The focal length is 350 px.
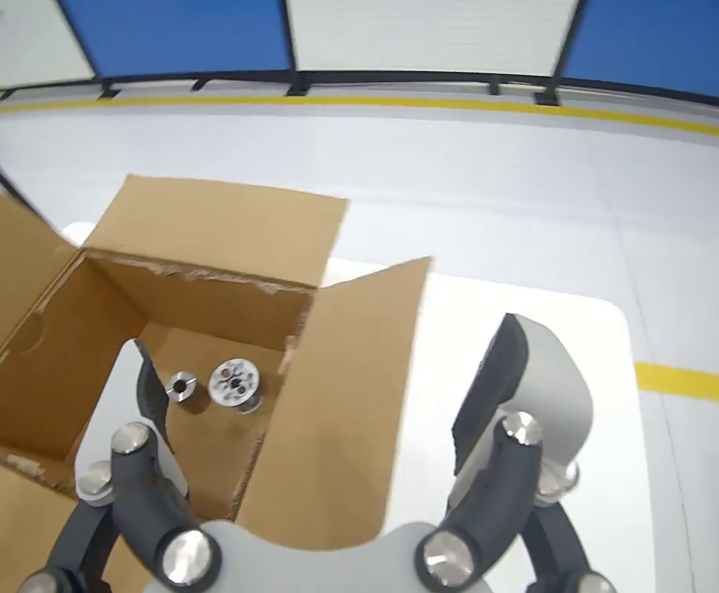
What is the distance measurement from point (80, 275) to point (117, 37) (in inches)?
104.54

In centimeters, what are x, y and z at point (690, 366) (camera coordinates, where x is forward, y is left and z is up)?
(112.1, -105.4, -22.7)

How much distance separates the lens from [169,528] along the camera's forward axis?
0.06 meters

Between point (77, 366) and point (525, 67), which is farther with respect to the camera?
point (525, 67)

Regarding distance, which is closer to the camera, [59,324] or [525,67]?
[59,324]

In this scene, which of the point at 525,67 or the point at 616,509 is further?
the point at 525,67

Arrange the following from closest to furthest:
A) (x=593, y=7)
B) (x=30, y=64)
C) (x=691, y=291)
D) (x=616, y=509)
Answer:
1. (x=616, y=509)
2. (x=691, y=291)
3. (x=593, y=7)
4. (x=30, y=64)

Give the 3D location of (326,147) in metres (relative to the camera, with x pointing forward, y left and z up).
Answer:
(1.873, 0.185, 0.785)

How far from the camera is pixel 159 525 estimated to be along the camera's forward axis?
6.1 centimetres

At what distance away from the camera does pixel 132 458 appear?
0.07m

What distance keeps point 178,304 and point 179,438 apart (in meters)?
0.17

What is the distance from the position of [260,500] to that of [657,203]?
199.2 centimetres

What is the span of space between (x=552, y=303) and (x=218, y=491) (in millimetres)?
493

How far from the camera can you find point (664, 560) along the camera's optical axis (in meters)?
0.82

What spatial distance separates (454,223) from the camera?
5.005 feet

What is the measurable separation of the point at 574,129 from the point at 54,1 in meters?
3.18

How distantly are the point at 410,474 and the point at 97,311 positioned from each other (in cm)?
43.1

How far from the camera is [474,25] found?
1.83 m

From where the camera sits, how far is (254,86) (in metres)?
2.30

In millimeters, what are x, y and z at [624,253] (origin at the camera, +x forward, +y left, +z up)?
(1402, -1035, 161)

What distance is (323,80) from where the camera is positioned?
217.1cm

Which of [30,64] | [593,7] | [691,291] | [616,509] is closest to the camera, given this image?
[616,509]

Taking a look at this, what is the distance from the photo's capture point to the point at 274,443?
254 millimetres
